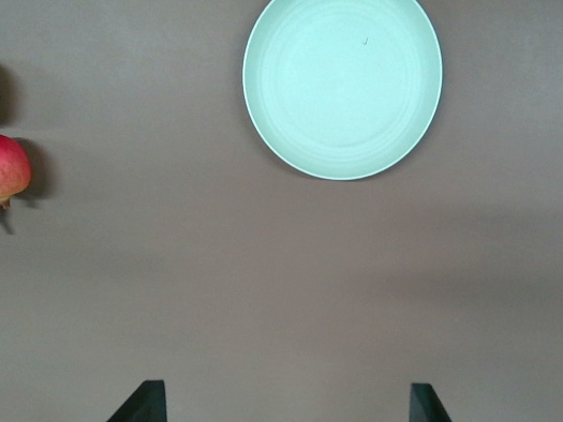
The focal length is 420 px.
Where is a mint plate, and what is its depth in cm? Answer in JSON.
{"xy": [342, 79], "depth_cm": 48.7}
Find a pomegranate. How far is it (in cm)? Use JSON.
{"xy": [0, 167], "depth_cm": 47.5}
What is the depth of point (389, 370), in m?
0.610
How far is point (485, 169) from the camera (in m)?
0.518
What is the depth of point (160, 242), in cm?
55.9
